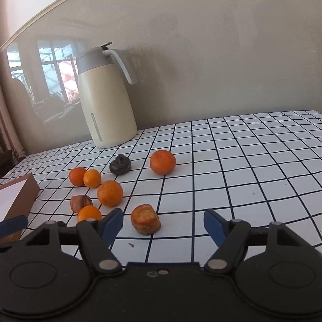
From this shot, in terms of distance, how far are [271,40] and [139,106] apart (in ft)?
1.561

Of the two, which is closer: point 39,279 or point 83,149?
point 39,279

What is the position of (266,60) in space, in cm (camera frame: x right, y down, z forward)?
(31.5, -30.5, 43.1)

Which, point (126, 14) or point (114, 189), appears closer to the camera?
point (114, 189)

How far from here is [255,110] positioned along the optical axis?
0.509 m

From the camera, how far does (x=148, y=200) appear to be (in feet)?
0.857

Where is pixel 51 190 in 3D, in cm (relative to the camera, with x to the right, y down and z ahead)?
(-24.3, 6.3, 35.6)

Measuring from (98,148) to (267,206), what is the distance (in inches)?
17.79

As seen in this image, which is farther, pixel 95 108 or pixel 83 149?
pixel 83 149

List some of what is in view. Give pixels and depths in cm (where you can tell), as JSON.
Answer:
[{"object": "shallow cardboard box", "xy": [0, 200]}, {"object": "dark mangosteen", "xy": [120, 164], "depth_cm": 33.8}, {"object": "cream thermos jug", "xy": [105, 99], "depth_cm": 43.7}]

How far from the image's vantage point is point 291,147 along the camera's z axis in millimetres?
292

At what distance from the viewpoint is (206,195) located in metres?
0.244

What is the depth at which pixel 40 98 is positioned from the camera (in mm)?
598

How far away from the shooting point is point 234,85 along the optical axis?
19.25 inches

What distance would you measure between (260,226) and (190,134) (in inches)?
12.35

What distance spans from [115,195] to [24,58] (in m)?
0.745

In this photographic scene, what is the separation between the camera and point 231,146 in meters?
0.347

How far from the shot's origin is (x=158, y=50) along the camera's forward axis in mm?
477
